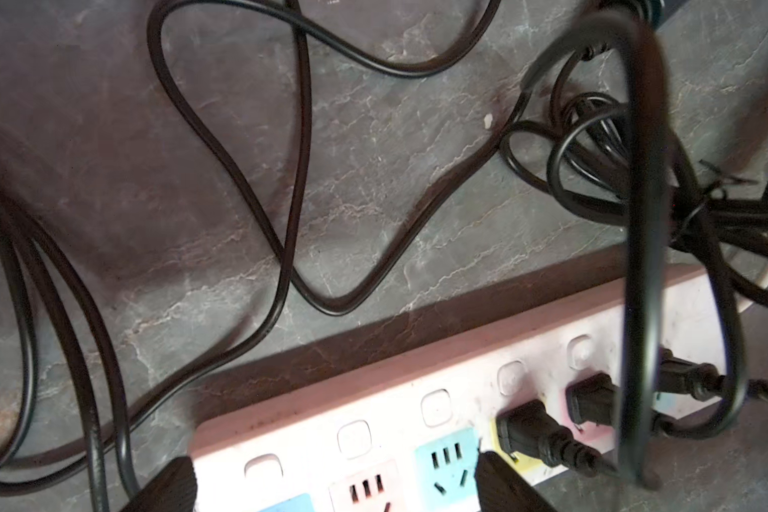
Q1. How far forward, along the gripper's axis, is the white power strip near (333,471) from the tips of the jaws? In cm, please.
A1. 3.7 centimeters

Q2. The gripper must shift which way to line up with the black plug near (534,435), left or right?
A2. right

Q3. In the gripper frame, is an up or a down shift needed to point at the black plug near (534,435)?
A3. down

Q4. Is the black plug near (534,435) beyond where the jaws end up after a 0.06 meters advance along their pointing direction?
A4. no

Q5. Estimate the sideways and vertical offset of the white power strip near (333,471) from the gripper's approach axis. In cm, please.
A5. left 0.1 centimeters, down 5.3 centimeters

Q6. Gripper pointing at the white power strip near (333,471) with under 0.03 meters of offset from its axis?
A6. no

